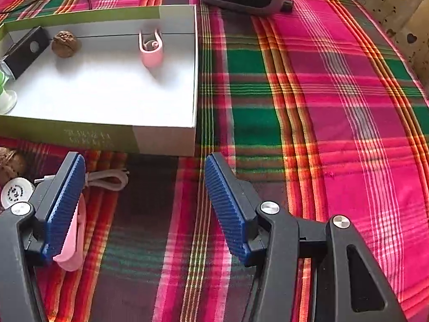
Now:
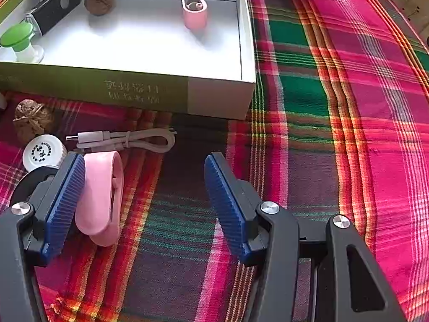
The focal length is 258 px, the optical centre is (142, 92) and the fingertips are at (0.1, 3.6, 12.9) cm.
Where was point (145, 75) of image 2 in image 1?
[97, 125]
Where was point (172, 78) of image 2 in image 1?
[120, 127]
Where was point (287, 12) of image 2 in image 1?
[246, 39]
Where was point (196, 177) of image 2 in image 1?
[148, 211]
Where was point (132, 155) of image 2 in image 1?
[92, 193]
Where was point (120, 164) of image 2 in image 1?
[83, 201]
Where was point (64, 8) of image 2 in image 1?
[34, 52]
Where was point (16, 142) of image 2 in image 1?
out of view
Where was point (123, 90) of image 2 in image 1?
[81, 137]
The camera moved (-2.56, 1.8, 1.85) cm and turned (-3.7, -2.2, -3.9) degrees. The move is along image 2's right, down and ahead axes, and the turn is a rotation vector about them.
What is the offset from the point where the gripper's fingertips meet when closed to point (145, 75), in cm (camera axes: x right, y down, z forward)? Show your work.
Same point in image 1: (97, 125)
Lens distortion: small
Corrected for the turn = (97, 125) rotated by (3.7, 2.2, 3.9) degrees = (106, 105)
Shift in x = 106 − 145 = -39 px
Pixels from centre = 106 − 142 = -36 px
Depth = (focal length × move right − pixels from centre × move ahead) ÷ shift = (258 × (-2.56) − (-36) × 1.85) ÷ (-39) = (-660.48 − (-66.6)) ÷ (-39) = -593.88 ÷ (-39) = 15.2 cm
Right of the camera = (x − centre x) × depth ÷ focal length = (145 − 142) × 15.2 ÷ 258 = 0.2 cm
Down from the camera = (y − centre y) × depth ÷ focal length = (75 − 92) × 15.2 ÷ 258 = -1.0 cm
From the fingertips = (right, down, depth) − fingertips = (0.2, -1.0, 15.2) − (0.1, 3.6, 12.9) = (0.1, -4.6, 2.3) cm
Is that point where the fingertips would close? no
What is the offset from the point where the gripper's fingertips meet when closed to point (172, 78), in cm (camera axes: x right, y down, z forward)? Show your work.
Same point in image 1: (120, 127)
Lens distortion: small
Corrected for the turn = (120, 127) rotated by (3.7, 2.2, 3.9) degrees = (128, 109)
Shift in x = 128 − 172 = -44 px
Pixels from centre = 128 − 142 = -14 px
Depth = (focal length × move right − pixels from centre × move ahead) ÷ shift = (258 × (-2.56) − (-14) × 1.85) ÷ (-44) = (-660.48 − (-25.9)) ÷ (-44) = -634.58 ÷ (-44) = 14.4 cm
Right of the camera = (x − centre x) × depth ÷ focal length = (172 − 142) × 14.4 ÷ 258 = 1.7 cm
Down from the camera = (y − centre y) × depth ÷ focal length = (78 − 92) × 14.4 ÷ 258 = -0.8 cm
From the fingertips = (right, down, depth) − fingertips = (1.7, -0.8, 14.4) − (0.1, 3.6, 12.9) = (1.6, -4.4, 1.5) cm
Is that point where the fingertips would close? no
